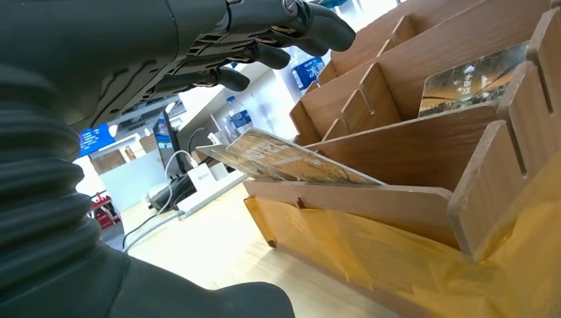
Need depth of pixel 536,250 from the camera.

Estimated at 84 mm.

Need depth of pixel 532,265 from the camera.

Estimated at 84 mm.

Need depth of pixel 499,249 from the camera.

Estimated at 77 mm.

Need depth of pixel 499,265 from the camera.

Estimated at 77 mm.

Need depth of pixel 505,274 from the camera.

Estimated at 78 mm.

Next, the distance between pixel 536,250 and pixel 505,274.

That's roughly 16 mm.

